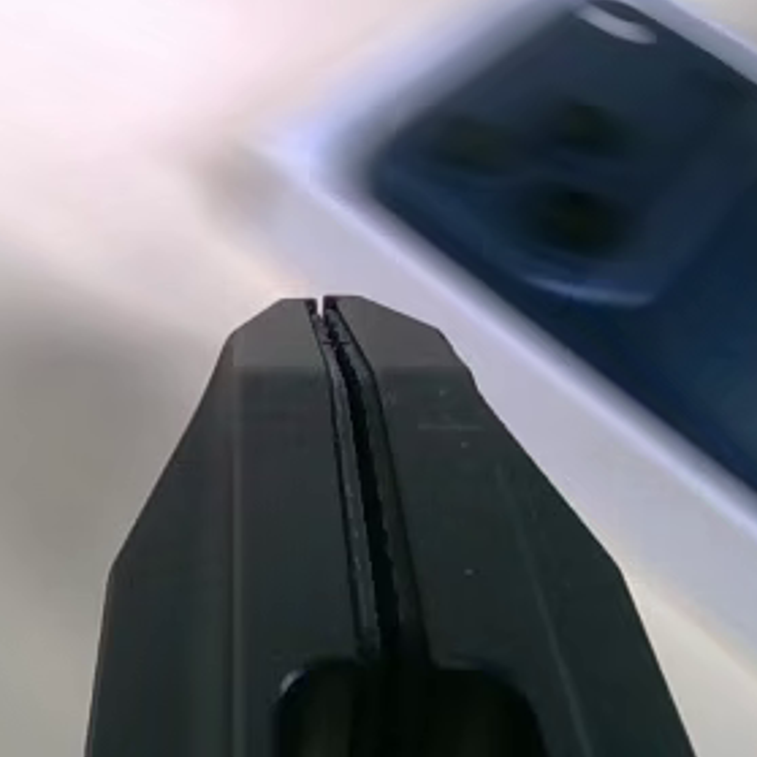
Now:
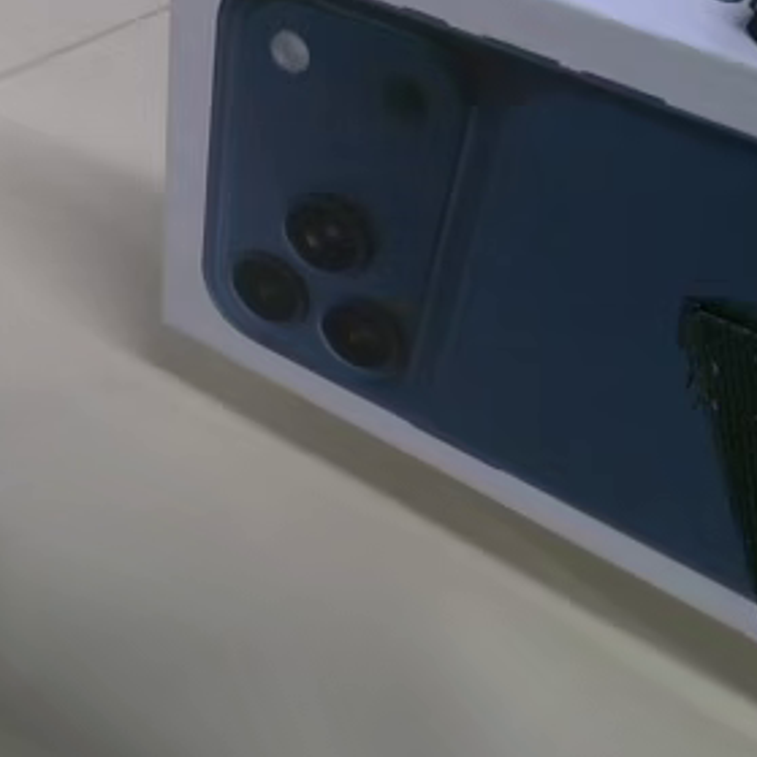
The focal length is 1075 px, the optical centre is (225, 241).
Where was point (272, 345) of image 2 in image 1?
moved
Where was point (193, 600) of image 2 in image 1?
out of view
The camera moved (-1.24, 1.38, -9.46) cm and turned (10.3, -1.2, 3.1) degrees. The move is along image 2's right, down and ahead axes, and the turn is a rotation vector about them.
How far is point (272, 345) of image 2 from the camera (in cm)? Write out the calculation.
In image 1: it moved, so can't triangulate
Depth by eye ~ 20.5 cm
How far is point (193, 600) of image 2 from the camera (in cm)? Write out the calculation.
In image 1: out of view, so can't triangulate
Depth by eye ~ 18.9 cm
